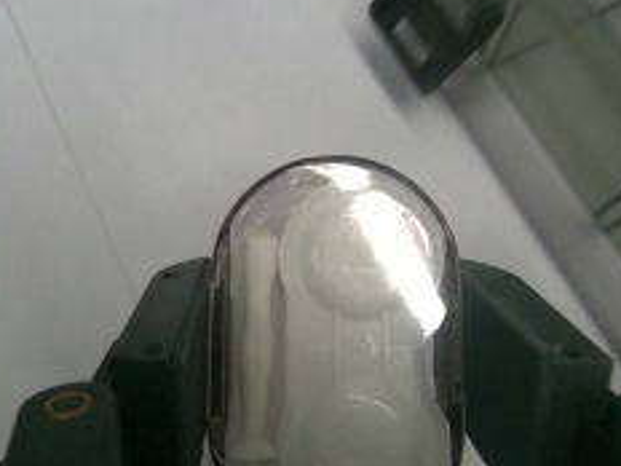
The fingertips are 0.02 meters off the tabletop.
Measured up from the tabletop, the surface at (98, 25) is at 0.00 meters.
